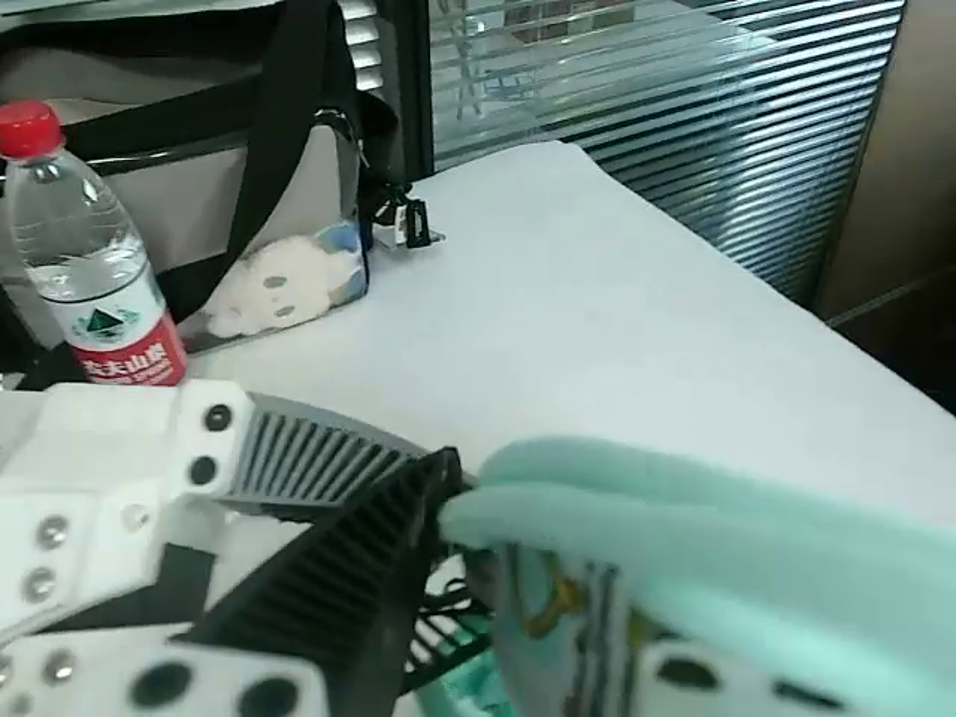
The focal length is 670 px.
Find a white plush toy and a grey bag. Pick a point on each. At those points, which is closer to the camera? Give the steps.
White plush toy: at (286, 292), depth ~ 51.9 cm
Grey bag: at (211, 135), depth ~ 42.6 cm
Comparison: 42.6 < 51.9
Closer to the camera: grey bag
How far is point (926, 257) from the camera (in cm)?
126.7
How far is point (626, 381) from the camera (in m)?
0.512
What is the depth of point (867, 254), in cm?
117.3
